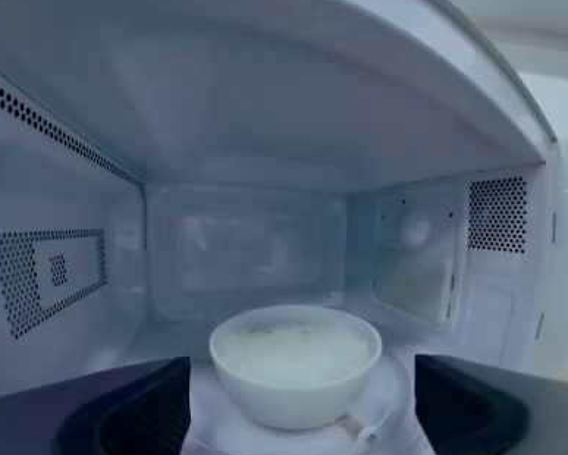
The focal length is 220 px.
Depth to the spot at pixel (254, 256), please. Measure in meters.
Approximately 0.321 m
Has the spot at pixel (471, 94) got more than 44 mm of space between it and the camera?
Yep
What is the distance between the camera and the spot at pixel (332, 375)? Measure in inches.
Approximately 3.9 in
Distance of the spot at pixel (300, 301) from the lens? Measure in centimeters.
Approximately 32.9 cm
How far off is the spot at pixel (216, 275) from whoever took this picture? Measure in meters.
Approximately 0.305 m
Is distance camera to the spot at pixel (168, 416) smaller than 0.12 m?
Yep
